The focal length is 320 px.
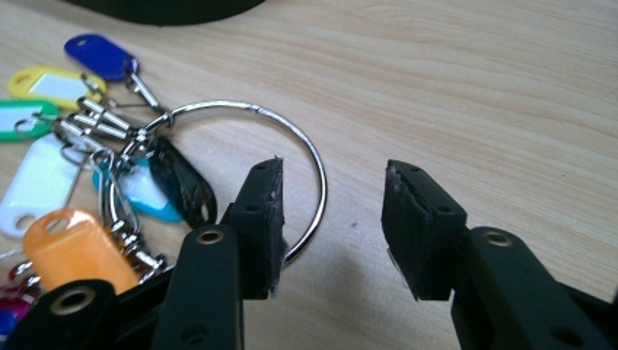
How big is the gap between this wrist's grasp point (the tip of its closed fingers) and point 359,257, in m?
0.030

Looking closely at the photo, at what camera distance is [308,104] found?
0.539 feet

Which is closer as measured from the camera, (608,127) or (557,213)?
(557,213)

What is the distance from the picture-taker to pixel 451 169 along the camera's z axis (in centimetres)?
15.1

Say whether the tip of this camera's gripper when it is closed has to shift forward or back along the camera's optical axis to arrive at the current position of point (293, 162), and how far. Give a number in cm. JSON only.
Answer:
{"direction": "forward", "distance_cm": 3.3}

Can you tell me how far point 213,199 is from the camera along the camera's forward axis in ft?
0.419

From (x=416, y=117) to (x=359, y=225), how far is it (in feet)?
0.231

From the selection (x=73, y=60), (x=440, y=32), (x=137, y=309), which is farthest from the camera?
(x=440, y=32)

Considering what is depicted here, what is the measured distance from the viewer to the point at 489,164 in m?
0.154

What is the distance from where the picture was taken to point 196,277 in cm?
5.9

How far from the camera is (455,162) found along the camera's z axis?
15.3 centimetres

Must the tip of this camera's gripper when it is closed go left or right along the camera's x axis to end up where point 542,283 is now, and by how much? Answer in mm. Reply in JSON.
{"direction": "right", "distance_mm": 34}

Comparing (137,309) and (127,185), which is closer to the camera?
(137,309)

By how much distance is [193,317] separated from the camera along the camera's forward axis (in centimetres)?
5.1

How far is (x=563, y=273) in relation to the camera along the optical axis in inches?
5.11

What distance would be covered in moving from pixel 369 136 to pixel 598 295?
11.4 centimetres

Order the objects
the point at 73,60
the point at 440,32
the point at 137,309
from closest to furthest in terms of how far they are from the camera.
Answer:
1. the point at 137,309
2. the point at 73,60
3. the point at 440,32

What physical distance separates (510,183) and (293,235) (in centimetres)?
10.7

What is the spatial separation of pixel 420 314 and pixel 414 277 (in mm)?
46

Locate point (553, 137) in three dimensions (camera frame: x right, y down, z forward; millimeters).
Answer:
(131, -20, 167)

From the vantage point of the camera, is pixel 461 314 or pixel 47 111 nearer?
pixel 461 314

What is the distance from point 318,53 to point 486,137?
0.338ft

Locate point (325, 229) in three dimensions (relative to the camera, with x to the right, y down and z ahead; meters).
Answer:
(0.007, 0.022, 0.131)

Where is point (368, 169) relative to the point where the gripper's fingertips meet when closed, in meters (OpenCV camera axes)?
(0.019, -0.011, 0.035)

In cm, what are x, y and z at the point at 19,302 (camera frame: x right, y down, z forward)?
(-9.6, 4.2, 10.5)

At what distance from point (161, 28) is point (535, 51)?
9.26 inches

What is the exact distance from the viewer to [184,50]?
0.177 metres
